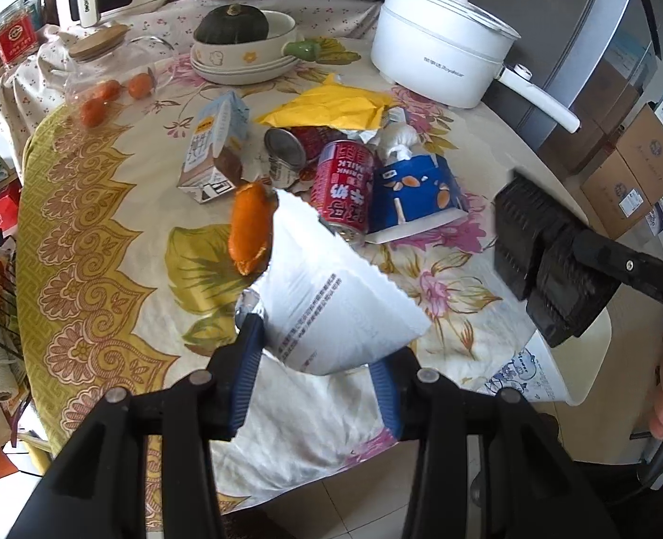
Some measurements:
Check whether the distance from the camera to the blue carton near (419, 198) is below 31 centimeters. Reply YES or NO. YES
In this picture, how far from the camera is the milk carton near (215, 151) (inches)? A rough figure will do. 8 inches
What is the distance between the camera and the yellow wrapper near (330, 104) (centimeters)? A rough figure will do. 20 centimeters
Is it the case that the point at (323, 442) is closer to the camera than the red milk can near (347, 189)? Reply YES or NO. YES
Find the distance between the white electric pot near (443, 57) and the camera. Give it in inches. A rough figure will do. 12 inches
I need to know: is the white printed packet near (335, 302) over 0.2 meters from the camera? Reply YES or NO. NO
